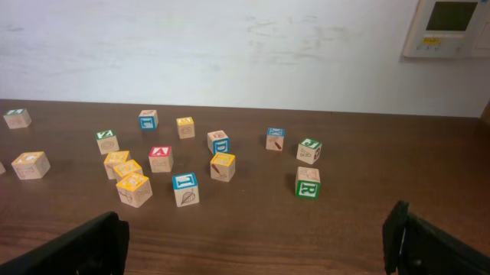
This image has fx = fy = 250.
Where does the cube at (31, 165) sit laterally compared with the fingertips? Answer: Left by 31.2 centimetres
Please estimate how far the cube at (31, 165) lies ahead of the gripper tips along its pointing axis. Answer: About 23.8 centimetres
